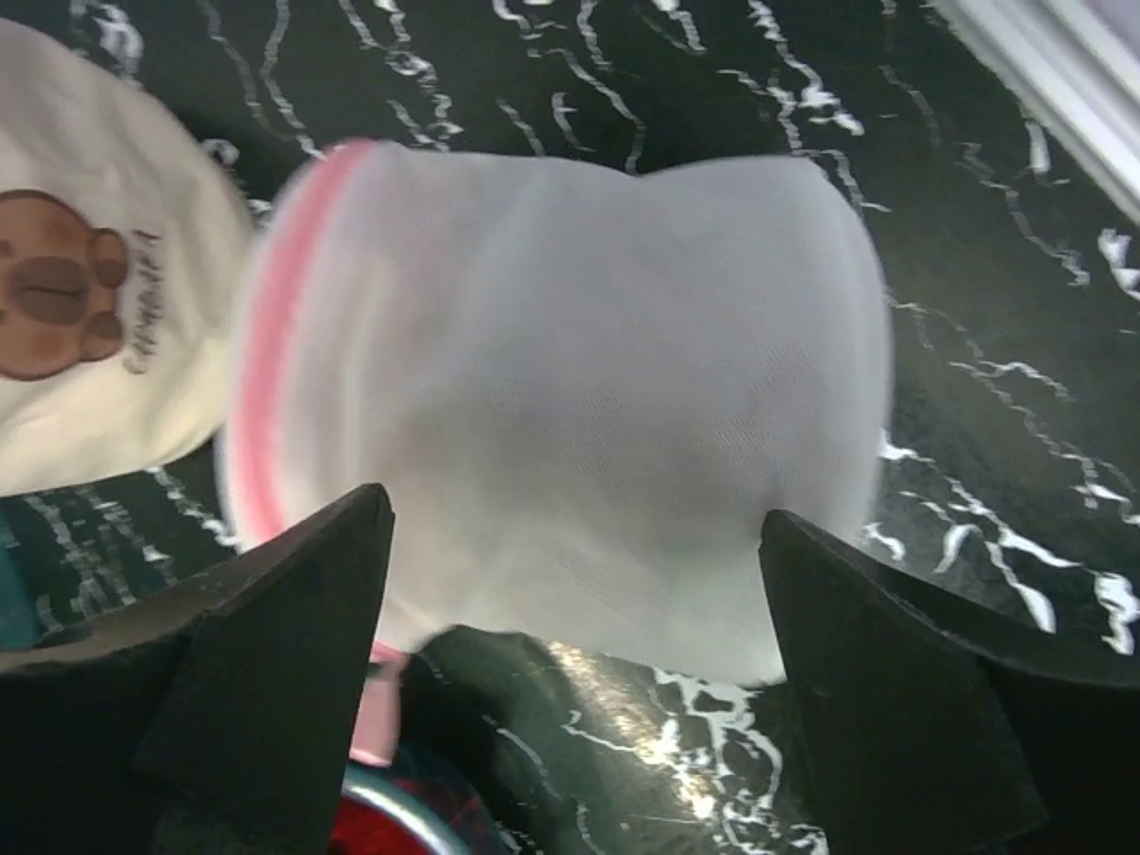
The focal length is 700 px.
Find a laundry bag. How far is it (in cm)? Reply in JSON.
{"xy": [125, 227], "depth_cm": 25.6}
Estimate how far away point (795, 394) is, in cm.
16.2
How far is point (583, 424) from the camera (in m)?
0.17
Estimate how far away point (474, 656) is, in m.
0.33
